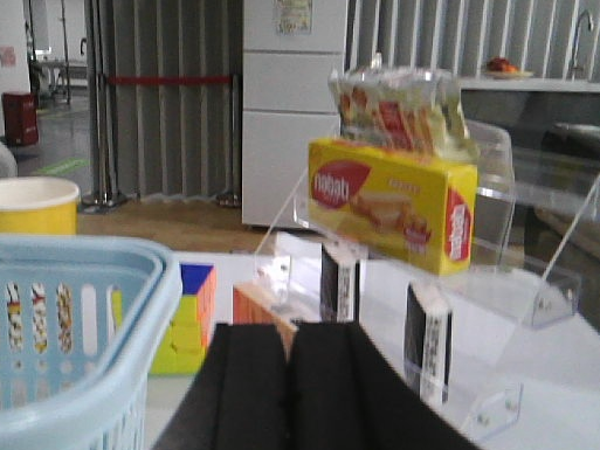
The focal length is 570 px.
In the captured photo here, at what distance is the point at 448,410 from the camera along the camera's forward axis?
1.454 feet

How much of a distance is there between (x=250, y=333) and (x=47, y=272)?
1.189ft

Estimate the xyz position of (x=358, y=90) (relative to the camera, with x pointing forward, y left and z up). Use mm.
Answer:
(577, -58, 135)

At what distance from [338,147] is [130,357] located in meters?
0.353

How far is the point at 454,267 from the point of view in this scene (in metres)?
0.500

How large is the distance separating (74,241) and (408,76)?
1.071ft

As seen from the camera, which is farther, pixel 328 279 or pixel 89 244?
pixel 328 279

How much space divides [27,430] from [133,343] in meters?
0.069

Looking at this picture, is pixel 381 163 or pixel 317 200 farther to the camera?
pixel 317 200

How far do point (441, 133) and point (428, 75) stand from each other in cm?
5.4

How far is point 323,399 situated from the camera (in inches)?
3.63

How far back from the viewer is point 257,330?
0.110 meters

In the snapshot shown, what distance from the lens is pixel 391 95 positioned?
0.543m

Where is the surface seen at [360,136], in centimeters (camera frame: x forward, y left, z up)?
(60.6, -6.4, 9.3)

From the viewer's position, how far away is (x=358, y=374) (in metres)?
0.097

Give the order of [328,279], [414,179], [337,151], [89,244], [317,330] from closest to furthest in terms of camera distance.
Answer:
[317,330] < [89,244] < [414,179] < [328,279] < [337,151]

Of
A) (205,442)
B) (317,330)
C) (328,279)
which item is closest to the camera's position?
(205,442)

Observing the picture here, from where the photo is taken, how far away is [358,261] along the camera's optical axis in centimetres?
52.2

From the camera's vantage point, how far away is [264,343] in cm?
10.6

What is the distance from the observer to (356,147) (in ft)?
1.859

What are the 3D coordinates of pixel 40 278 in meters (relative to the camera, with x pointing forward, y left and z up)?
(0.425, 0.193, -0.040)

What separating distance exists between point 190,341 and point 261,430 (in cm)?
52.7

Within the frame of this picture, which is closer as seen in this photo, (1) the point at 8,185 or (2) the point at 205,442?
(2) the point at 205,442
